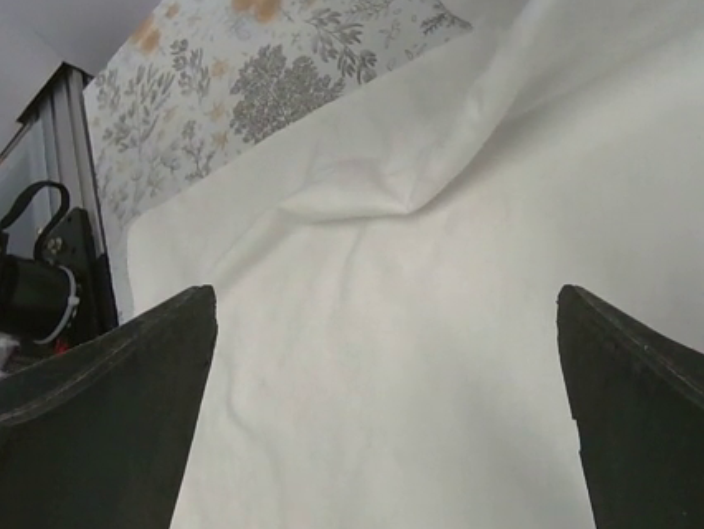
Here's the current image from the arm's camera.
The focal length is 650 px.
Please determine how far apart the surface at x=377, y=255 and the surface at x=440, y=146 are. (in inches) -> 2.8
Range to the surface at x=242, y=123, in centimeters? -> 49.6
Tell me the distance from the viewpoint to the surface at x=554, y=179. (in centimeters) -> 31.3
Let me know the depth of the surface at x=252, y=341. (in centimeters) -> 41.3
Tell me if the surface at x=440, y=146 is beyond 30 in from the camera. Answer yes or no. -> No
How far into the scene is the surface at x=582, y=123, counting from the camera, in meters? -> 0.313
